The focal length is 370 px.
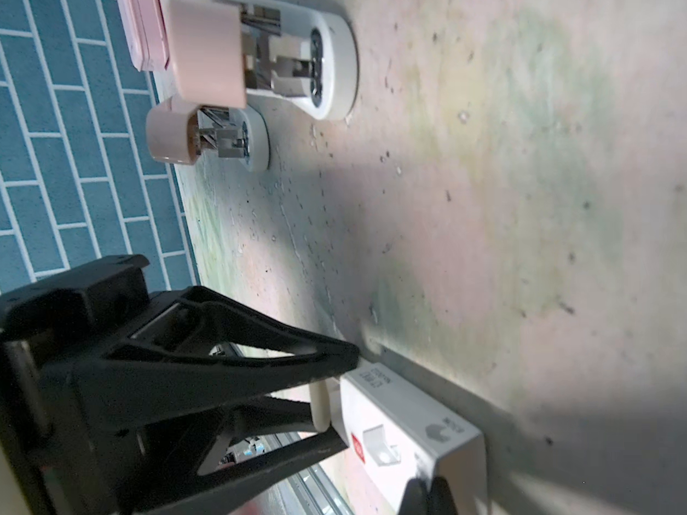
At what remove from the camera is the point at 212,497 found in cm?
12.8

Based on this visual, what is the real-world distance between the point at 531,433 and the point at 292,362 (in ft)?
0.251

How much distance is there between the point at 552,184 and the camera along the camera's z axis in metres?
0.061

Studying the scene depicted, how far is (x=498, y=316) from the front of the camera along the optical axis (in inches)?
3.04

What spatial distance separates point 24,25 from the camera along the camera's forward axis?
658 millimetres

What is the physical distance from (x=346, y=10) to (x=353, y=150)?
0.119 ft

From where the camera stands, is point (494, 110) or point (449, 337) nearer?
point (494, 110)

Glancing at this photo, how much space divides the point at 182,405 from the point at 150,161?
70.1 cm

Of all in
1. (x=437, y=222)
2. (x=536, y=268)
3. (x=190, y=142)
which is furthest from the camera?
(x=190, y=142)

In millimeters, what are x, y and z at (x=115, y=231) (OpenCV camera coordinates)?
(-366, -36, 722)

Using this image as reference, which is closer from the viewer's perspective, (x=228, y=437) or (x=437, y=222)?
(x=437, y=222)

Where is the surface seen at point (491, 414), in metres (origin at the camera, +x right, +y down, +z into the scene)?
(0.037, 0.036, 0.084)

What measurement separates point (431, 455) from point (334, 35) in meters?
0.108

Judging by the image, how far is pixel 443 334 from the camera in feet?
0.318

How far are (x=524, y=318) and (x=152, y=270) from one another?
0.771 m

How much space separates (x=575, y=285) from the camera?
59 mm

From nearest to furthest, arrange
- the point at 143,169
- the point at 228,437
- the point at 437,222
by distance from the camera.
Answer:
1. the point at 437,222
2. the point at 228,437
3. the point at 143,169

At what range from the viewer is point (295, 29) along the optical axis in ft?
0.418

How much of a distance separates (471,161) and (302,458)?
0.116 m

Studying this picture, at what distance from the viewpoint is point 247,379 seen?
4.57 inches

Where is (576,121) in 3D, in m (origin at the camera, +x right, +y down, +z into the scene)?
(0.038, -0.021, 0.055)

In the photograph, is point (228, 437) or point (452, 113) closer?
point (452, 113)

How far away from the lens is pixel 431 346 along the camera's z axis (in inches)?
4.08
